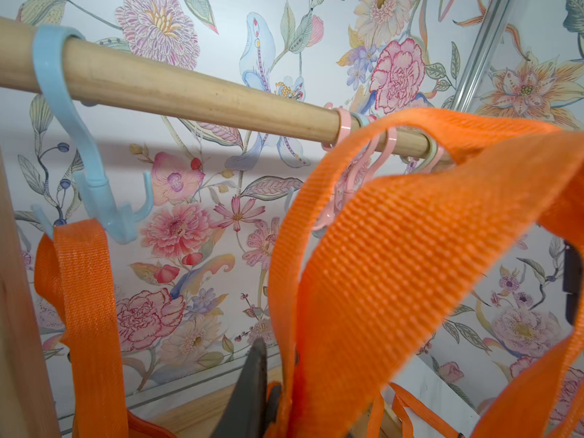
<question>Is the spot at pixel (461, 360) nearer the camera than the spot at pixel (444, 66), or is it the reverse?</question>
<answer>the spot at pixel (444, 66)</answer>
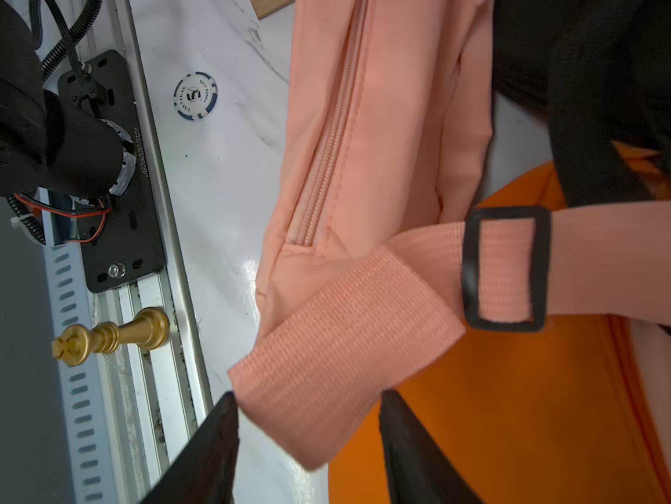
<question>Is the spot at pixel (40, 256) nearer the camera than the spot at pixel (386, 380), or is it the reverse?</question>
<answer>the spot at pixel (386, 380)</answer>
